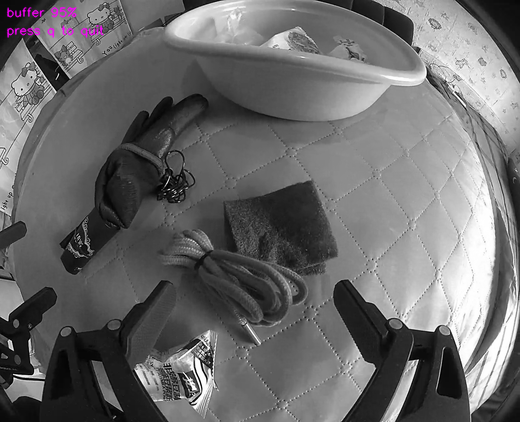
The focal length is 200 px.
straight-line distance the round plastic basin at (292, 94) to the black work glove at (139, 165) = 5.0 in
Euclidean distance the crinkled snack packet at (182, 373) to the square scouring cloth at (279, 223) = 4.9 in
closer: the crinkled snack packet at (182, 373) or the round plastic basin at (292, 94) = the crinkled snack packet
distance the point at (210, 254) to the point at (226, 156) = 3.6 in
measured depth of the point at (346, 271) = 5.4 in
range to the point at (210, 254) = 4.8 in
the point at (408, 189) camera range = 5.9 in
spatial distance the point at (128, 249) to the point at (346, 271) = 7.1 in
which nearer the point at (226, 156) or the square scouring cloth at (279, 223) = the square scouring cloth at (279, 223)
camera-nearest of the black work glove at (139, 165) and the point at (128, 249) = the black work glove at (139, 165)
